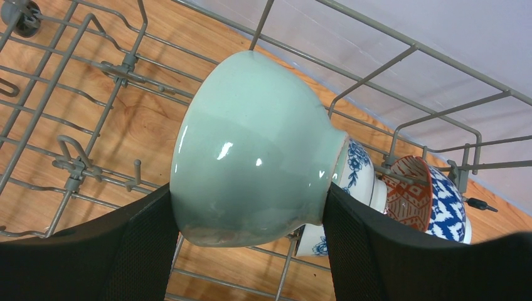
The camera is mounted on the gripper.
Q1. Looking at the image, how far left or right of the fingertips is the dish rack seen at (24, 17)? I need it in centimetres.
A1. left: 21.9 centimetres

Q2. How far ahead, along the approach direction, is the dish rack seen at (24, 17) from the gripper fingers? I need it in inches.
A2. 6.9 inches

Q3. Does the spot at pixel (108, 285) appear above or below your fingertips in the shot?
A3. below

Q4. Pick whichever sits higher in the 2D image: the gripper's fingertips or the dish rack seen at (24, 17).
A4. the dish rack seen at (24, 17)

